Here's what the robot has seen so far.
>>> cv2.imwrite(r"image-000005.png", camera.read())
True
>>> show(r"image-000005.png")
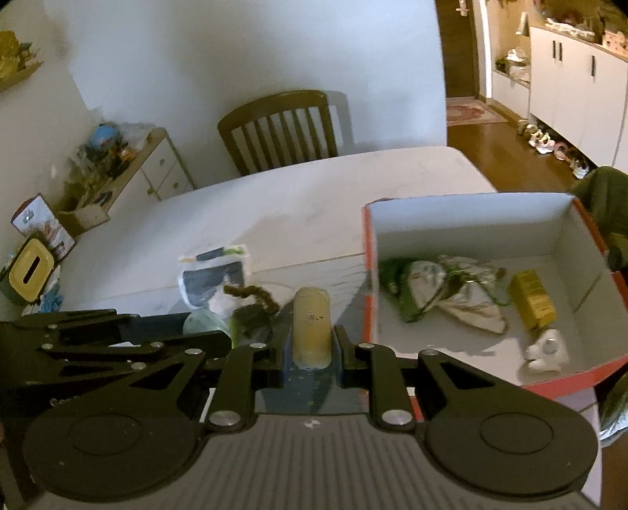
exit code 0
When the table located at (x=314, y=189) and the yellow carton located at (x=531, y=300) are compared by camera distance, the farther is the table.
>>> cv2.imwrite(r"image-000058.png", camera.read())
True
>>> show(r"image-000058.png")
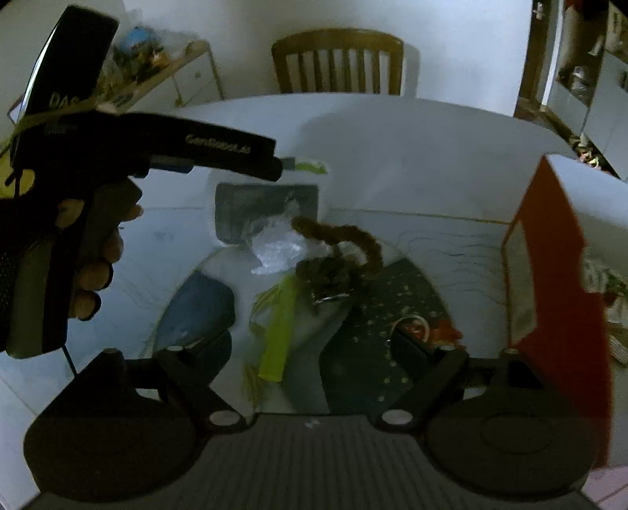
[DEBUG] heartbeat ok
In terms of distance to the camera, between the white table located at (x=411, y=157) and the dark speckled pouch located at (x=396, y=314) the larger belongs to the white table.
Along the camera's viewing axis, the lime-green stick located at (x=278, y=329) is 218 millimeters out.
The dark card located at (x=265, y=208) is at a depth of 250 millimeters.
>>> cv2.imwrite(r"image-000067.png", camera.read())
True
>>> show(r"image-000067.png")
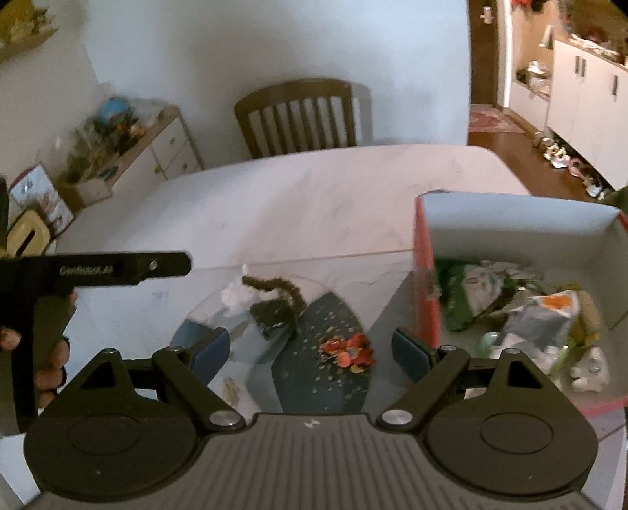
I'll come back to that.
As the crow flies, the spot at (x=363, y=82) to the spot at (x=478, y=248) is 978 millimeters.
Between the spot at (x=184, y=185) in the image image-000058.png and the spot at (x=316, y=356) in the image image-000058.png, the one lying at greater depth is the spot at (x=184, y=185) in the image image-000058.png.
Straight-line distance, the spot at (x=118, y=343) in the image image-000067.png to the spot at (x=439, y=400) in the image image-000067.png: 426 millimeters.
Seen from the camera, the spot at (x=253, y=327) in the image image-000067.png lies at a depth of 326 millimeters.
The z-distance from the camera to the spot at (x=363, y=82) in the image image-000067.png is 984 millimeters.
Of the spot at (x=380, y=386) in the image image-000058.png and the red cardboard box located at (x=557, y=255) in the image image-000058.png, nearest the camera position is the red cardboard box located at (x=557, y=255) in the image image-000058.png.
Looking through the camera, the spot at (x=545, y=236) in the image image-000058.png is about 153 millimeters away.
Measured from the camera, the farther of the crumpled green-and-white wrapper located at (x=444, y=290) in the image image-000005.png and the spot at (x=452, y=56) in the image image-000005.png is the spot at (x=452, y=56) in the image image-000005.png.
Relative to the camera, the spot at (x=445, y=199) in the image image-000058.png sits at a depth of 284 millimeters.
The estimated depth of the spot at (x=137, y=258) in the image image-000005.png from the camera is 574 millimeters.
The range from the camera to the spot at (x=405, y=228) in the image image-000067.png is 385 millimeters.
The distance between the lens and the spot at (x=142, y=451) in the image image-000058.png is 40 millimeters.
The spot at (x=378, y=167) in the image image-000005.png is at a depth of 556 millimeters.
